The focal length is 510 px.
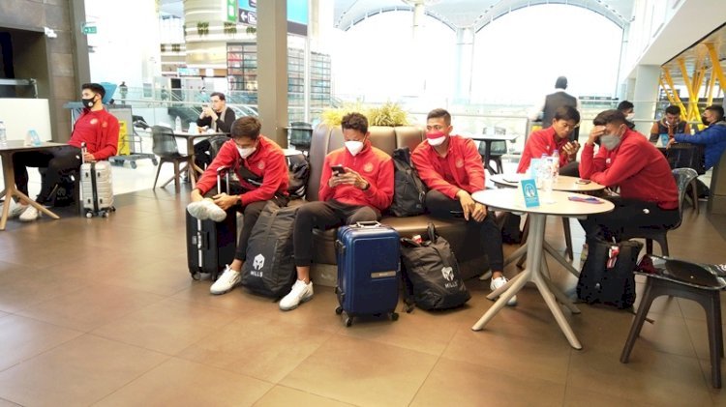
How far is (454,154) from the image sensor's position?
390 centimetres

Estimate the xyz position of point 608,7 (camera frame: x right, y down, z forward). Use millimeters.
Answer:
(7898, -6325, 16469)

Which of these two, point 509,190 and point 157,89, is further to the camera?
point 157,89

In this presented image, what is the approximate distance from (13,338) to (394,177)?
2.55 meters

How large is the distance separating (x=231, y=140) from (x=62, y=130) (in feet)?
20.1

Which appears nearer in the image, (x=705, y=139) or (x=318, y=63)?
(x=705, y=139)

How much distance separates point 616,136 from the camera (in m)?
3.67

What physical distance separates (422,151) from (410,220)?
572 millimetres

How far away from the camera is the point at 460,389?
239 cm

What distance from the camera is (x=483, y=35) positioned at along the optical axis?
18812 mm

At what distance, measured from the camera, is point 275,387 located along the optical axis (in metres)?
2.38

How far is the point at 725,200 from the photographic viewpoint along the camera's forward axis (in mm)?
6797

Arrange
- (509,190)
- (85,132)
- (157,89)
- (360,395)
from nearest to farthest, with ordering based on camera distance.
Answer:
1. (360,395)
2. (509,190)
3. (85,132)
4. (157,89)

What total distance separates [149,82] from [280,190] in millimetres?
10250

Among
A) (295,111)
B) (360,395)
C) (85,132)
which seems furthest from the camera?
(295,111)

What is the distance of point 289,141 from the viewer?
829cm

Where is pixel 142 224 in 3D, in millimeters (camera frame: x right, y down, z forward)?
(-2275, 220, 5285)

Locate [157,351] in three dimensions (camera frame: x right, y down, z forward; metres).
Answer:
(-1.08, 0.78, 2.68)

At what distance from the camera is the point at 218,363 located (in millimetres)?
2568

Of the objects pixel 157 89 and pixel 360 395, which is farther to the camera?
pixel 157 89

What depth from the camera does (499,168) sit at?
28.2ft

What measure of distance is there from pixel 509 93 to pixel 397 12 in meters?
8.80

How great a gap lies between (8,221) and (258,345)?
4.02 m
